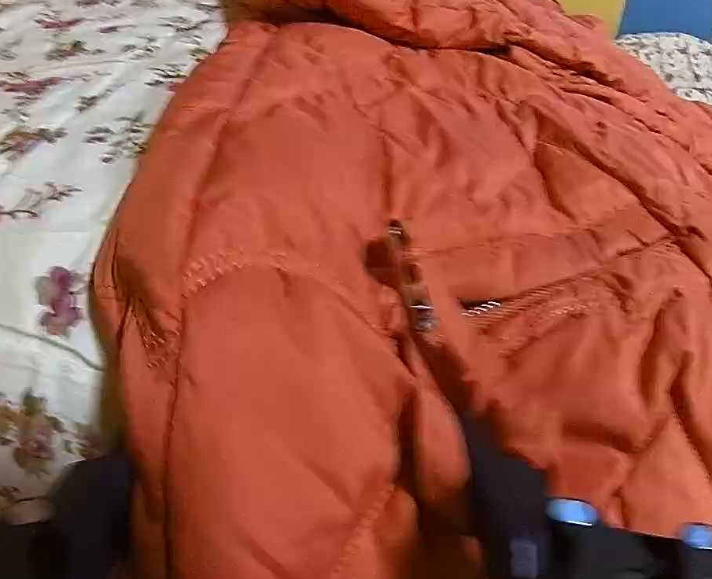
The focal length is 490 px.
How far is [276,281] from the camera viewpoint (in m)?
0.111

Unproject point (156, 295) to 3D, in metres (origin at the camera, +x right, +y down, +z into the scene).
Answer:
(-0.043, 0.001, 0.099)

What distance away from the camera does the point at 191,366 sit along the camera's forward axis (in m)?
0.092

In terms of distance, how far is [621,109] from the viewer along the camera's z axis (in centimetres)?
27.5

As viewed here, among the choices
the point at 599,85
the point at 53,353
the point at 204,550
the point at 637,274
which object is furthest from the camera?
the point at 599,85

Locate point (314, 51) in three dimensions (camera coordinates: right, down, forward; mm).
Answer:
(-17, -107, 198)

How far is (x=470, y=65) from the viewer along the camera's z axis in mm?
248

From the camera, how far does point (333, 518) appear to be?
89 mm

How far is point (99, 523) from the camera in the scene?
7.1cm

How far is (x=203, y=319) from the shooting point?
0.324 ft

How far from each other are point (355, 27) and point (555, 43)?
13.6 cm

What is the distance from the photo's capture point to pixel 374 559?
9.0cm

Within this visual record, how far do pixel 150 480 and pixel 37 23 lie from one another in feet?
1.126

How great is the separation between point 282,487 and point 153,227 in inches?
2.65

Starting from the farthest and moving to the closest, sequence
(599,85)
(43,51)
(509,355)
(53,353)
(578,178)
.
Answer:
(599,85), (43,51), (578,178), (509,355), (53,353)

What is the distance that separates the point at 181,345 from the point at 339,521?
0.049 metres

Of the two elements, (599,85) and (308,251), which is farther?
(599,85)

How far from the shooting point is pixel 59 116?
6.62 inches

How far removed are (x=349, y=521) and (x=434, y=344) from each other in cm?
4.9

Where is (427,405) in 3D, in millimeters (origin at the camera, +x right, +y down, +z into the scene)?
(17, 26, 107)

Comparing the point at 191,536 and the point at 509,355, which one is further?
the point at 509,355

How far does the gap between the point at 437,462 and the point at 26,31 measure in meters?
0.355
